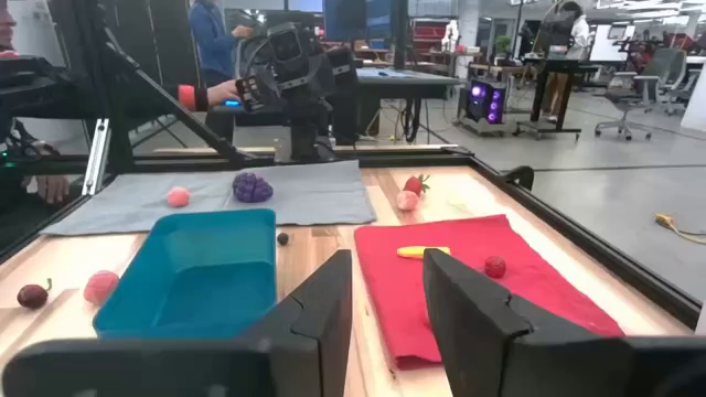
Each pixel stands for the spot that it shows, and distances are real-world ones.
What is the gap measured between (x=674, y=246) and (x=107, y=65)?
2.826 meters

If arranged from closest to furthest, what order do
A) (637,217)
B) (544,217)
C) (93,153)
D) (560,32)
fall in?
(544,217), (93,153), (637,217), (560,32)

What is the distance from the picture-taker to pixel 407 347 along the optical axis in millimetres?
300

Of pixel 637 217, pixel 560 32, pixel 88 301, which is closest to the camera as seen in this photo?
pixel 88 301

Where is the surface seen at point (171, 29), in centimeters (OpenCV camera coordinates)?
(-186.2, -175.6, 363.2)

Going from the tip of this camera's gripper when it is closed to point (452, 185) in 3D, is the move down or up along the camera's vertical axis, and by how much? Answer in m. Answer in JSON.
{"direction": "up", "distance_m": 0.047}

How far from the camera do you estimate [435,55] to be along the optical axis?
4920 millimetres

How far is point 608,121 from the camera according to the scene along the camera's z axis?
14.890ft

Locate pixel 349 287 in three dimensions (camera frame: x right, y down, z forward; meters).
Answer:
(-0.001, 0.020, 0.084)

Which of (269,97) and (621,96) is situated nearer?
(269,97)

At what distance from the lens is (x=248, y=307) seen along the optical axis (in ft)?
1.161

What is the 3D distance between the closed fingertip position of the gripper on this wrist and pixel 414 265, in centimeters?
32.3

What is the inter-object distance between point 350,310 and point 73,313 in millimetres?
376

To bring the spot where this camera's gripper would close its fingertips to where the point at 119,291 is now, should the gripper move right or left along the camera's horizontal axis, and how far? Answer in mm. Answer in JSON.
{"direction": "left", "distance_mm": 193}

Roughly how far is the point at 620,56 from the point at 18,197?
558.9cm

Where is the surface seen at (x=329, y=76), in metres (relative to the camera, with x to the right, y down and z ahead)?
(-0.038, -0.190, 0.548)

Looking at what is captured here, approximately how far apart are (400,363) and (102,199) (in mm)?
546

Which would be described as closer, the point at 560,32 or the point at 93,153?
the point at 93,153

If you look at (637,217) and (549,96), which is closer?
(637,217)

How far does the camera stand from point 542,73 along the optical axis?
13.394ft

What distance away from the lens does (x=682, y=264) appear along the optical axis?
6.397ft

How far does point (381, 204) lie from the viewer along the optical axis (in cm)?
59.0

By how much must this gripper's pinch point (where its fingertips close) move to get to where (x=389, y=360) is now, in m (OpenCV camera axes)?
(0.020, 0.115, 0.191)

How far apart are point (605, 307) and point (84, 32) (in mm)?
844

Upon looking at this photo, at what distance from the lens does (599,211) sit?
8.335ft

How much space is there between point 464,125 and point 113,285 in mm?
4794

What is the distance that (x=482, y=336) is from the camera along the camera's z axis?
67 mm
